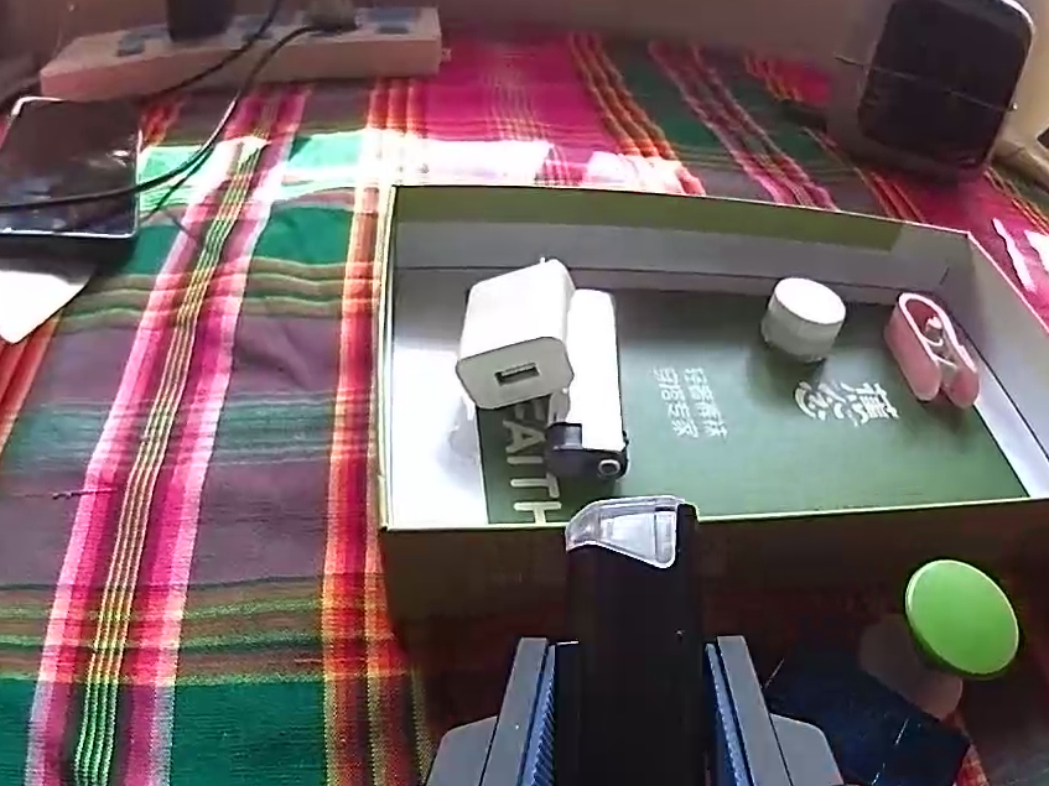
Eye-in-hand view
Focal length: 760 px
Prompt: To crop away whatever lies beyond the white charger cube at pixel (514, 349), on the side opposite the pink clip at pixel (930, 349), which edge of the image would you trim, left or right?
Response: left

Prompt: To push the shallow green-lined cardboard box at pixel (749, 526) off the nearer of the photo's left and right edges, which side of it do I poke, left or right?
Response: left

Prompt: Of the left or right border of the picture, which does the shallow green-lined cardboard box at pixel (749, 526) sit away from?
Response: left

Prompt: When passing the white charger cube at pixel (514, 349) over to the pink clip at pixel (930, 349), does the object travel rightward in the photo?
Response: yes

